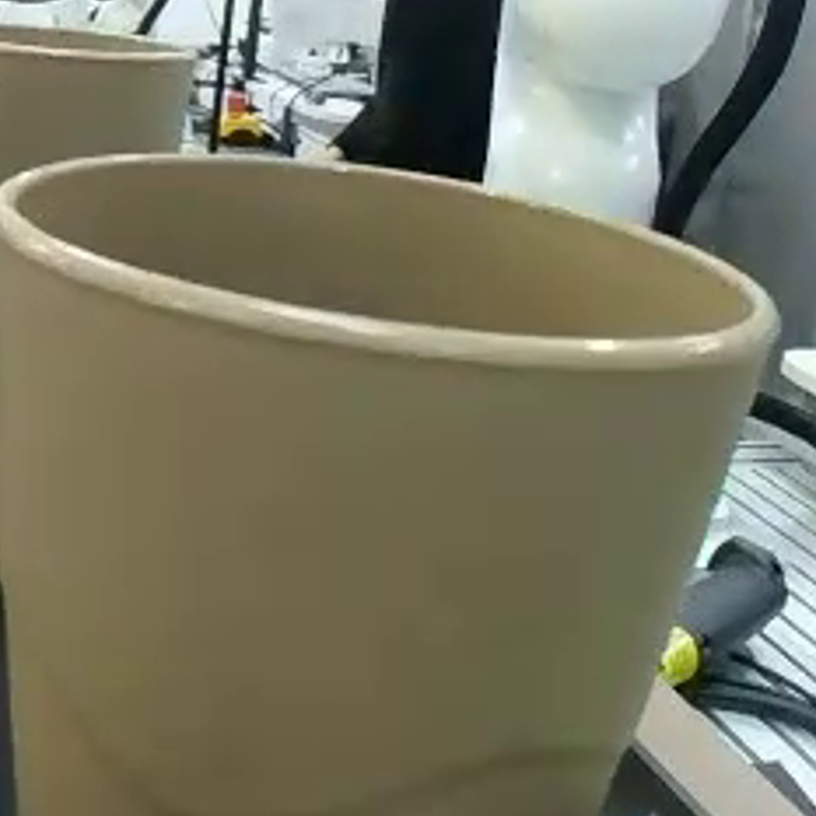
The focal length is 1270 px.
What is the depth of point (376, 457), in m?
0.103
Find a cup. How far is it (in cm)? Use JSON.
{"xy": [369, 443], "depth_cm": 10.2}
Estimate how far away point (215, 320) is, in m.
0.101
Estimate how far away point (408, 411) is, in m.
0.101
